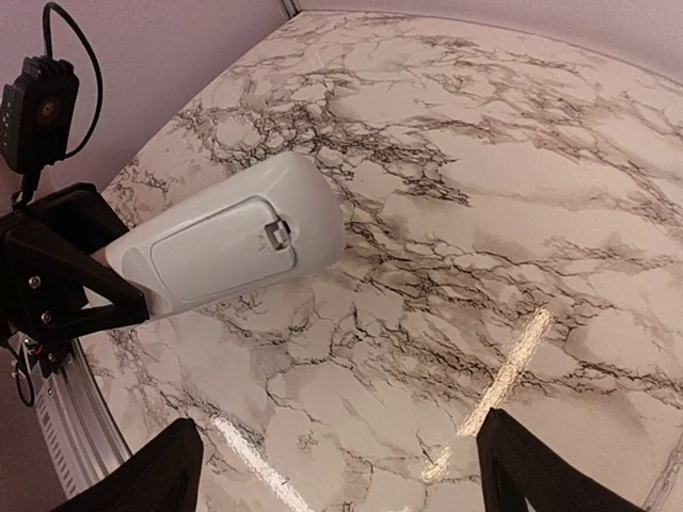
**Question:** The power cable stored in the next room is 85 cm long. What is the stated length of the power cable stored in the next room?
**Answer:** 85 cm

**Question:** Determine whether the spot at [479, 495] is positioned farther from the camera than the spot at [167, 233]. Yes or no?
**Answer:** yes

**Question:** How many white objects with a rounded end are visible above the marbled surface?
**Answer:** There is one such white object.

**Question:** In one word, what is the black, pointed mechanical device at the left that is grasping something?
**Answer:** Gripper

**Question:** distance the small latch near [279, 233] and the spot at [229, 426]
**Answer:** around 23cm

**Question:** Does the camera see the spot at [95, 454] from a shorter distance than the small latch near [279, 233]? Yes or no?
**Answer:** no

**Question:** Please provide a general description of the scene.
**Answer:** A black robotic gripper at the left holds a smooth white object with a panel and a small latch above a surface with a marbled pattern. Bright streaks of reflected light appear on the surface, and two dark fingers are visible along the bottom edge of the view.

